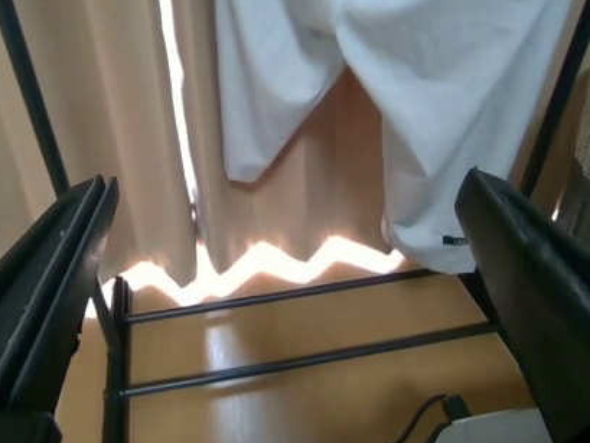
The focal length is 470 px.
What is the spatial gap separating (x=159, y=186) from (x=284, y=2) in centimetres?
41.5

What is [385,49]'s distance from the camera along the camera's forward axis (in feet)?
1.801

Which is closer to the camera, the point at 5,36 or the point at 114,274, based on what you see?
the point at 5,36

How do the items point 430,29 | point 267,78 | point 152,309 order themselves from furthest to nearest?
point 152,309 > point 267,78 > point 430,29

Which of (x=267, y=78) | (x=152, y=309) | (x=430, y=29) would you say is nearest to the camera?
(x=430, y=29)

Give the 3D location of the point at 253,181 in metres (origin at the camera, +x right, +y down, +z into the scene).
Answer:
(-0.080, -0.076, 0.872)

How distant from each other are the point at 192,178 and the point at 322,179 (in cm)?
25.4

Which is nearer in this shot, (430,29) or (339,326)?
(430,29)

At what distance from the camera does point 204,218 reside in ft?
2.994

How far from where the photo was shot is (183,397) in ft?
2.746

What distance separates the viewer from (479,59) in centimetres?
51.5

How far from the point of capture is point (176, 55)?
71.2 centimetres

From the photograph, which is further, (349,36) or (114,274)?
(114,274)

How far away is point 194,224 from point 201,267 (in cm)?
11.7

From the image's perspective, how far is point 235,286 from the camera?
1020 millimetres

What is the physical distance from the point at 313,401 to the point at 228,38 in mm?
622

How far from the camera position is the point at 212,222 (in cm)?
92.3

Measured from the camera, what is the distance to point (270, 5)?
630 millimetres

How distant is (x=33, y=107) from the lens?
0.584 meters

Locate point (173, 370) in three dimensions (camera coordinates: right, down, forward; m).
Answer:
(-0.231, 0.281, 0.881)

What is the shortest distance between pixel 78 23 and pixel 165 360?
2.000ft

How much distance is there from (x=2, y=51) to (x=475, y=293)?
0.985 m

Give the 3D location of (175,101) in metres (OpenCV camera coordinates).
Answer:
(-0.199, -0.198, 0.758)
